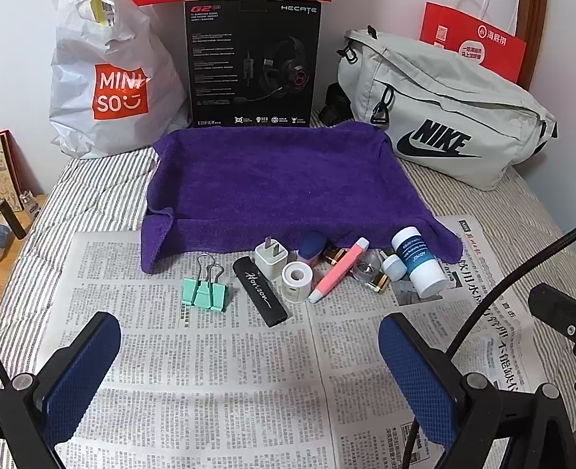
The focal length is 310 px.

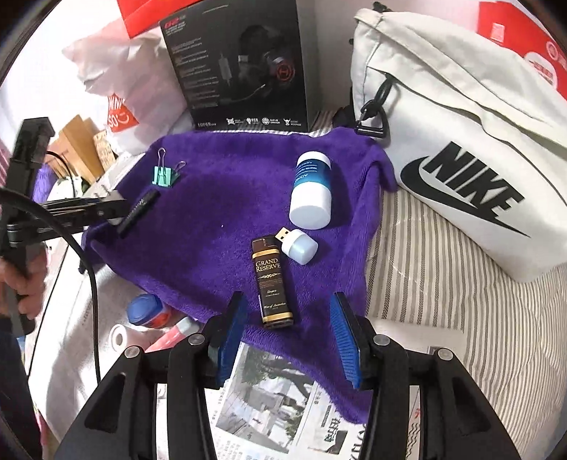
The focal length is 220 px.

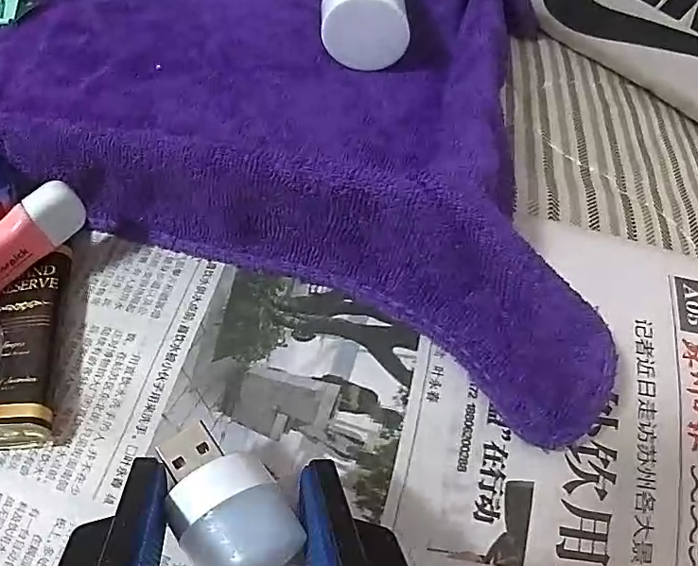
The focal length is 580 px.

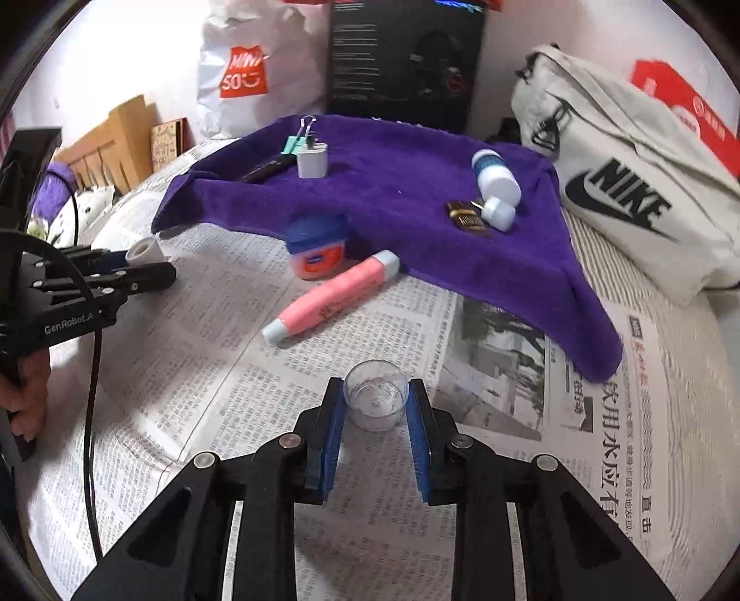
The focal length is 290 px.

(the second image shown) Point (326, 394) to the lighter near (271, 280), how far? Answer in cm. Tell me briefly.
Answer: approx 9.9 centimetres
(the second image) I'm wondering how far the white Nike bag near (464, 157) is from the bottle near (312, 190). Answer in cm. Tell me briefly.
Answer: Best guess: 13.7 centimetres.
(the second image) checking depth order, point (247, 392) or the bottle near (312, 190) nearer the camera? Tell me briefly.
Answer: Should be point (247, 392).
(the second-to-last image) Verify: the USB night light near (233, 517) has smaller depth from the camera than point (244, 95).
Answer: Yep.
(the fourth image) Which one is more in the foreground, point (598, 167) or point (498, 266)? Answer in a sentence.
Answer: I'd say point (498, 266).
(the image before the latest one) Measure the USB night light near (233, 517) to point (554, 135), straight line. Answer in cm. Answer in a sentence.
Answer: They're about 19.8 centimetres apart.
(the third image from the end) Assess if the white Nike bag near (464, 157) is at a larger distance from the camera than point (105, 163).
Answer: Nope.
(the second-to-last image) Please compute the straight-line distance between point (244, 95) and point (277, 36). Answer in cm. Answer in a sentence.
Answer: I get 5.2 centimetres.
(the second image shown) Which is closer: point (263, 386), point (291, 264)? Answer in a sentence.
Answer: I'd say point (263, 386).
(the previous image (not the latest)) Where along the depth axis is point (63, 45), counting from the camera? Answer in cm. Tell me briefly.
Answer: Somewhere near 24.9 centimetres.
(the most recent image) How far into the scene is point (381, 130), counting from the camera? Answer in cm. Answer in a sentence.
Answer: Point (381, 130) sits about 28.9 centimetres away.
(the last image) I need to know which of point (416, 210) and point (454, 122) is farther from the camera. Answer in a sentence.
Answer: Point (454, 122) is the farther one.
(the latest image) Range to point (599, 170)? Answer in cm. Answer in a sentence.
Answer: It's about 19.4 centimetres away.
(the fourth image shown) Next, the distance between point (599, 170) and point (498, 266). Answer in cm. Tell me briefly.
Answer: Straight line: 20.6 centimetres.
